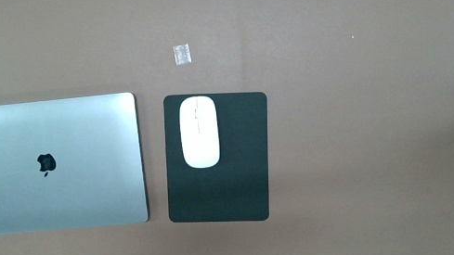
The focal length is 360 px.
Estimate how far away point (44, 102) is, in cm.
57.3
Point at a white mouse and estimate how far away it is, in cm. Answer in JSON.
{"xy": [199, 130], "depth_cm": 56.0}
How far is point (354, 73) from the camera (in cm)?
55.8
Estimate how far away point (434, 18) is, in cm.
54.5
